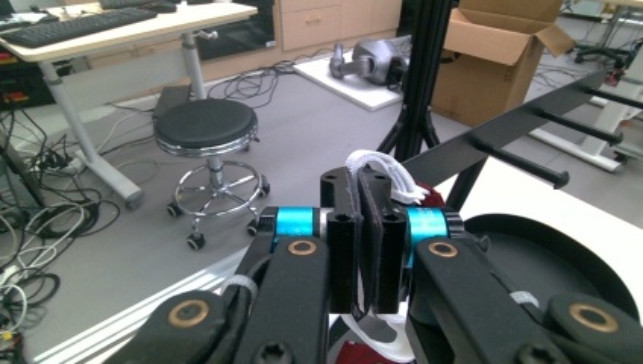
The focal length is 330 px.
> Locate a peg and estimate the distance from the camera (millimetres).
x=523, y=163, 148 mm
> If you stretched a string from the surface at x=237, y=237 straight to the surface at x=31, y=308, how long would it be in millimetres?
Around 626 mm.
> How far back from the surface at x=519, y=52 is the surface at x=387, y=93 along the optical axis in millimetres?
Around 676 mm.
